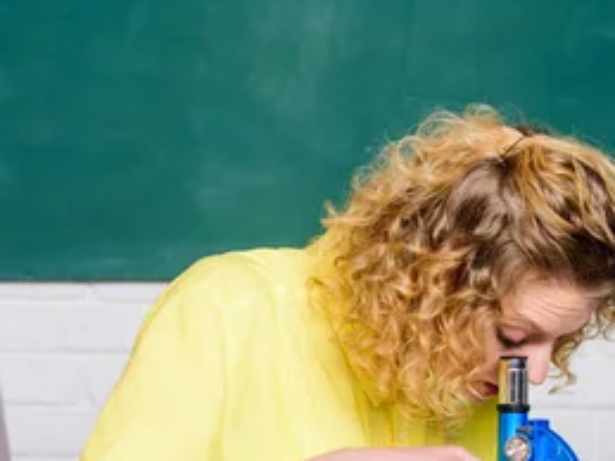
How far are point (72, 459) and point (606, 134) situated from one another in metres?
0.97

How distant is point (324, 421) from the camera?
214 cm

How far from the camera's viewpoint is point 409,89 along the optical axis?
9.50 ft

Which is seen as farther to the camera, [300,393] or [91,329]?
[91,329]

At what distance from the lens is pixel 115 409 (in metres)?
1.96

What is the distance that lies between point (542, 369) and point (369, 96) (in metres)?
0.96

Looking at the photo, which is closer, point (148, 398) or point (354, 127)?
point (148, 398)

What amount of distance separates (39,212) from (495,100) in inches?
28.8

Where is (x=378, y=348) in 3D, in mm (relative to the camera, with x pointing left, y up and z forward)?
(-79, -131, 2054)

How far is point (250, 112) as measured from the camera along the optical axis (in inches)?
114

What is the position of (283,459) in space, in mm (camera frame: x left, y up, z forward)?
(27, -261, 2106)

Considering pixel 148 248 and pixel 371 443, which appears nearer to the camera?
pixel 371 443

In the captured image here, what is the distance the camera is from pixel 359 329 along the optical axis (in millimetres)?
2110

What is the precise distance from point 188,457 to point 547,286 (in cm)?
43

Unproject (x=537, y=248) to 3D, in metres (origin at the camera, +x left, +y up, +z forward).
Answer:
(-0.24, -0.02, 1.97)

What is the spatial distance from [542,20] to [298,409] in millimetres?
1027

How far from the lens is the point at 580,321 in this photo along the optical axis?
203 centimetres

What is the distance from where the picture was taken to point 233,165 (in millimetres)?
2882

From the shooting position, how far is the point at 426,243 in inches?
79.9

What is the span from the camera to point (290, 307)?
2.16m

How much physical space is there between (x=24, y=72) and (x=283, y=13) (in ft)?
1.36
